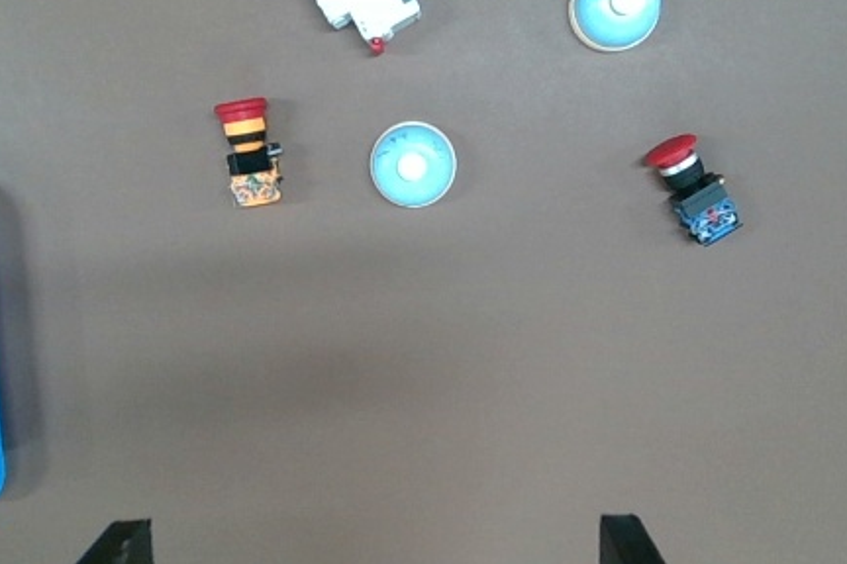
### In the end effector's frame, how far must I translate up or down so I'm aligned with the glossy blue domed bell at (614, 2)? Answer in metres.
up: 0.190 m

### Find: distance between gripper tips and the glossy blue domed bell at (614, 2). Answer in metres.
roughly 0.444 m

